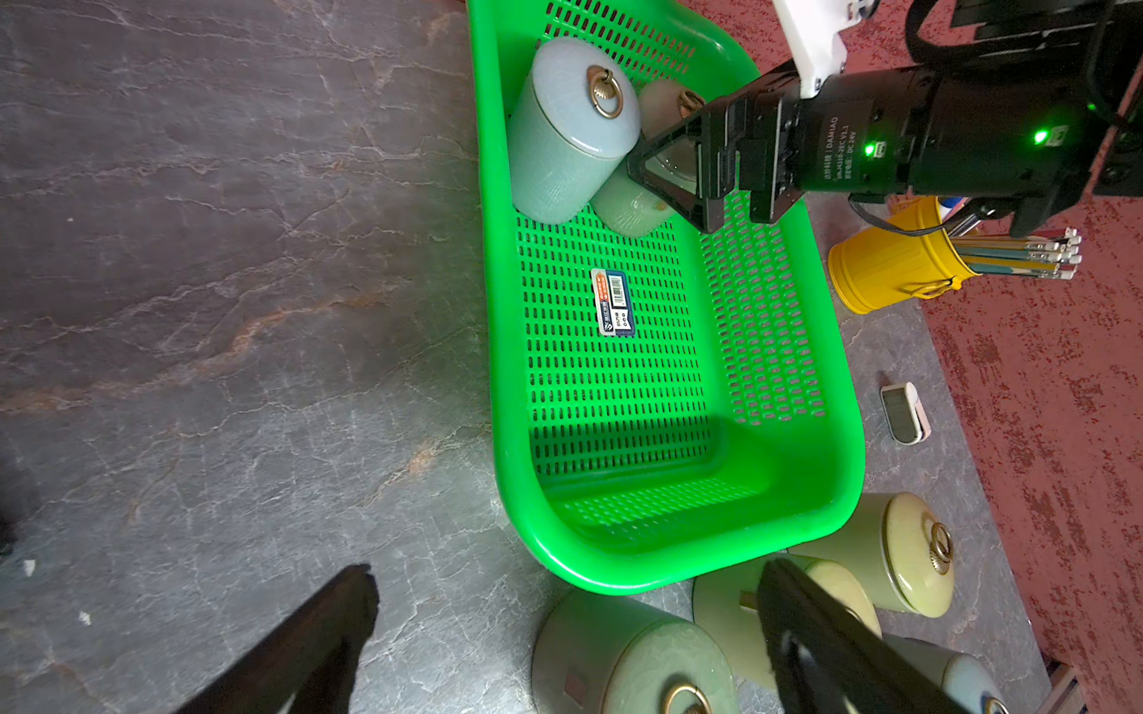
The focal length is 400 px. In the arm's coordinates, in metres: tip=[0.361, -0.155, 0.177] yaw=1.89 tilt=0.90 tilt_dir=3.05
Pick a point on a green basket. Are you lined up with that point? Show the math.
Green basket: pixel (495, 310)
Where the gripper would land if lowered straight down: (439, 535)
Gap right in the image ≈ -0.003 m
Gap up in the image ≈ 0.093 m
Image right, in the arm's axes = (cos(yaw), sin(yaw)) = (cos(1.89), sin(1.89)) = (-0.314, 0.949)
Image up, in the arm's axes = (-sin(yaw), cos(yaw)) = (-0.949, -0.314)
Move = gap right × image right + gap up × image up = -0.003 × (-0.314, 0.949) + 0.093 × (-0.949, -0.314) = (-0.087, -0.032) m
New position = tip + move = (0.361, -0.155) + (-0.087, -0.032) = (0.274, -0.187) m
Length of the move = √((-0.087)² + (-0.032)²) = 0.093 m
Lined up (within 0.02 m)? 0.093 ≥ 0.02, so no
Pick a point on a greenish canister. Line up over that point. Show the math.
Greenish canister: pixel (628, 207)
Where the gripper would land if lowered straight down: (439, 535)
Gap right in the image ≈ 0.120 m
Gap up in the image ≈ 0.229 m
Image right, in the arm's axes = (cos(yaw), sin(yaw)) = (cos(1.89), sin(1.89)) = (-0.314, 0.949)
Image up, in the arm's axes = (-sin(yaw), cos(yaw)) = (-0.949, -0.314)
Move = gap right × image right + gap up × image up = 0.120 × (-0.314, 0.949) + 0.229 × (-0.949, -0.314) = (-0.255, 0.042) m
New position = tip + move = (0.361, -0.155) + (-0.255, 0.042) = (0.106, -0.113) m
Length of the move = √((-0.255)² + 0.042²) = 0.258 m
Lined up before the move (within 0.02 m)? 0.258 ≥ 0.02, so no
